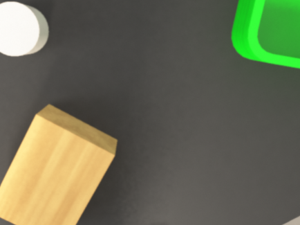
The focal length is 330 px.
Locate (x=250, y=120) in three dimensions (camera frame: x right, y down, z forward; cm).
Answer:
(4.2, 0.3, 14.1)

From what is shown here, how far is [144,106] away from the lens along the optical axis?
0.138 metres

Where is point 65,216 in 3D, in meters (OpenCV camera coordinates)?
(-0.033, 0.040, 0.127)

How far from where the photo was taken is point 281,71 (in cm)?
13.7

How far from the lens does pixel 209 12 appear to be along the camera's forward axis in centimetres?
13.1

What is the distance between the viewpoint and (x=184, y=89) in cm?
13.7

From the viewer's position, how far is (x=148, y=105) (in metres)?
0.138

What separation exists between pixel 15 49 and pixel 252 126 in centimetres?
9.8

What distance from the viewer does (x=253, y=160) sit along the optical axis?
0.145 m

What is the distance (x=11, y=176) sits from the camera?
122mm

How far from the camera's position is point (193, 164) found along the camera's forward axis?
144 millimetres

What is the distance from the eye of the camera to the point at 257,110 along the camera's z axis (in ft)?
0.461

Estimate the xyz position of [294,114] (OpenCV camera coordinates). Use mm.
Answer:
(59, 1, 142)
